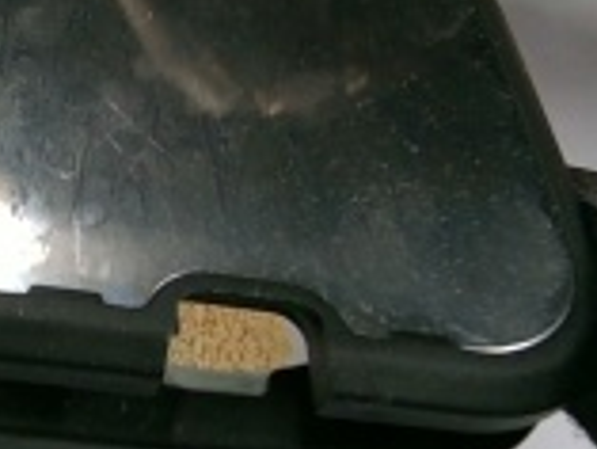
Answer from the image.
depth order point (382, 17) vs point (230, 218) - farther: Point (382, 17)
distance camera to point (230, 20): 0.088m
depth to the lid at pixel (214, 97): 0.082m
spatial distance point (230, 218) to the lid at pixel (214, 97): 0.014m
